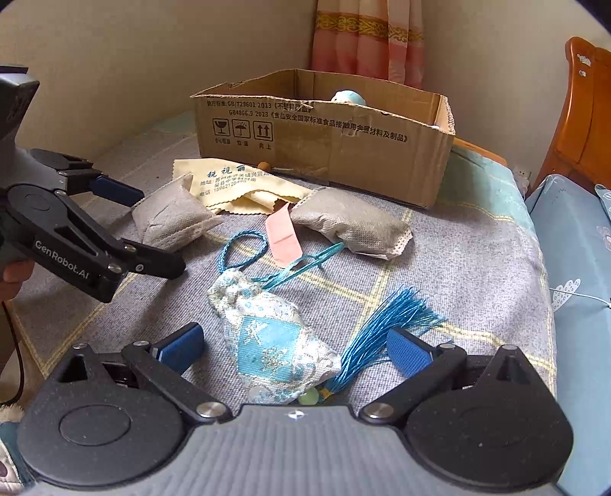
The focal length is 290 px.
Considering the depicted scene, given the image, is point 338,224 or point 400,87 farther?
point 400,87

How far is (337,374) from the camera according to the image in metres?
0.113

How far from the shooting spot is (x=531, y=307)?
15.7cm

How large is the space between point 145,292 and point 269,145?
16.8 centimetres

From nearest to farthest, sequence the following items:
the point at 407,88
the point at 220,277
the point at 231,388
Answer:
the point at 231,388 < the point at 220,277 < the point at 407,88

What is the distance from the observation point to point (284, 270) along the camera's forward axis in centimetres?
18.1

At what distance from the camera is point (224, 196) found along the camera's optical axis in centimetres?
23.1

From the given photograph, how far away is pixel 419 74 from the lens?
28.99 inches

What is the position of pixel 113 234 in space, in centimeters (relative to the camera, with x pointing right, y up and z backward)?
(-15.8, 2.3, -20.8)

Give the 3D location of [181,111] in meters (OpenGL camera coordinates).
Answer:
(-0.213, 0.278, -0.442)

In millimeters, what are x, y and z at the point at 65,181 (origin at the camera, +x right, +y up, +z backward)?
(-156, 54, -139)

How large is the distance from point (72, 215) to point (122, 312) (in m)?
0.069

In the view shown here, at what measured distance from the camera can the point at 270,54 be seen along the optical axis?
22.80 inches

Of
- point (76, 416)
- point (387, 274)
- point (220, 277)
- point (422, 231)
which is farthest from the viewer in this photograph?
point (422, 231)

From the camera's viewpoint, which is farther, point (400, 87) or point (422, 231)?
point (400, 87)

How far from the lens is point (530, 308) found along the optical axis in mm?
156

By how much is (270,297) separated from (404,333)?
2.78 inches

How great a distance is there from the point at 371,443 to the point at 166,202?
202 mm

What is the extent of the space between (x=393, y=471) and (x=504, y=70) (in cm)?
129.2

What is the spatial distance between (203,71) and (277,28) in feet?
0.921

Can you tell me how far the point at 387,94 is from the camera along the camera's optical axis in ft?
1.209

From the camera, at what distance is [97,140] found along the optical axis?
1.050ft

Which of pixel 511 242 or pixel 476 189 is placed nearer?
pixel 511 242
